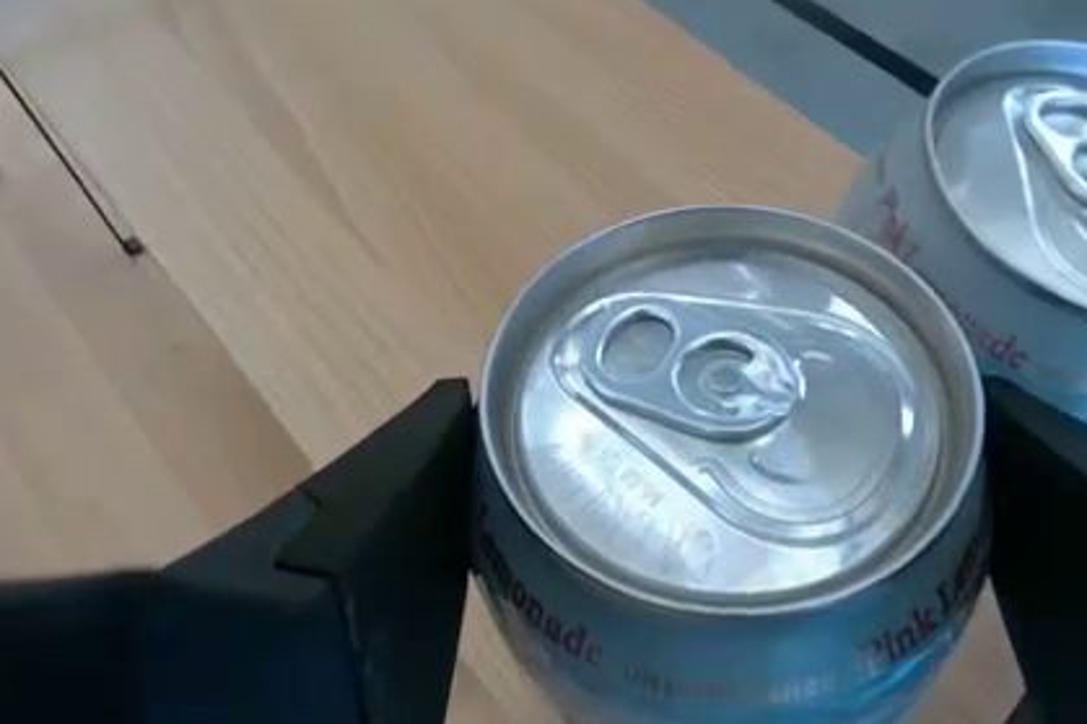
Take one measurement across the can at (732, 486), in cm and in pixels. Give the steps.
Actual size ≈ 5.2 cm
Opposite edges: (478, 486), (981, 486)
Size in pixels = 981 - 478 = 503 px
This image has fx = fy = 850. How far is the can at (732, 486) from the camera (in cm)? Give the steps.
Distance from the camera = focal length × actual size / size in pixels = 850 × 5.2 / 503 = 8.8 cm
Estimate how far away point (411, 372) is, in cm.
22.9
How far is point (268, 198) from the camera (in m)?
0.260
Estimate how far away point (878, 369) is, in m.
0.094
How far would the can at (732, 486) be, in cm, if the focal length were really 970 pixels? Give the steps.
Distance from the camera = focal length × actual size / size in pixels = 970 × 5.2 / 503 = 10.0 cm
